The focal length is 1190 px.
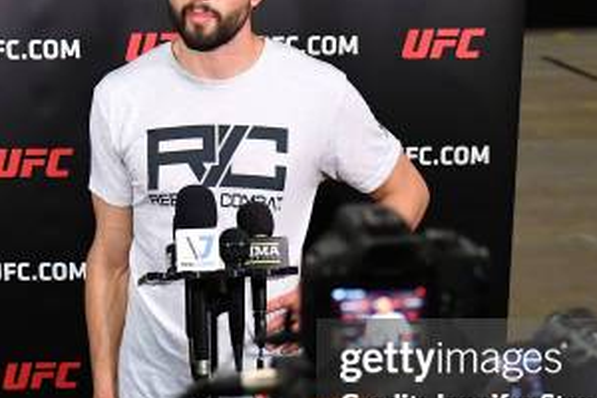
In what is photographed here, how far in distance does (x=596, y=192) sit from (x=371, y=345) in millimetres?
6948

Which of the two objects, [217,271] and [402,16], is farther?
[402,16]

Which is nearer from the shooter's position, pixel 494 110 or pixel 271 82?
pixel 271 82

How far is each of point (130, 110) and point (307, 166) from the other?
425 millimetres

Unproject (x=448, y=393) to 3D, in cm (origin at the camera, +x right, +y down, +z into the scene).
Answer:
(21, 27, 167)

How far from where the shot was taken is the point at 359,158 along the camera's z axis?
111 inches

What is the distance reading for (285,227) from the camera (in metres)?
2.75

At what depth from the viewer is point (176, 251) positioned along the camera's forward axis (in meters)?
2.11

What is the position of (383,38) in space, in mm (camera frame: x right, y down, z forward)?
(229, -436, 3286)

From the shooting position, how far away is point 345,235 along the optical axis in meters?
1.47

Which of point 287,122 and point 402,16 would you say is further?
point 402,16

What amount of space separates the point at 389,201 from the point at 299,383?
153 cm

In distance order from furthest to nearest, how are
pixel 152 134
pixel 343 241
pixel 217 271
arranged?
pixel 152 134, pixel 217 271, pixel 343 241

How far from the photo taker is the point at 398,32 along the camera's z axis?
3286 mm

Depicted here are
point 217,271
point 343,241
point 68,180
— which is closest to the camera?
point 343,241

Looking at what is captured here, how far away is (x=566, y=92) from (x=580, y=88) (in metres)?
0.24

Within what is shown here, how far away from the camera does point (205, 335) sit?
2.18 m

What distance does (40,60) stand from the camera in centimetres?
315

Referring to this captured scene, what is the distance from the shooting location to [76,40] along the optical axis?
124 inches

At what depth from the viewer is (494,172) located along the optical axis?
339 centimetres

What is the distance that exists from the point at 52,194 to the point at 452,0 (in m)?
1.21

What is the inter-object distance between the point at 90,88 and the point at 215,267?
125cm

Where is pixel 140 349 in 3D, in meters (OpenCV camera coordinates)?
(-0.37, 0.35, 2.76)
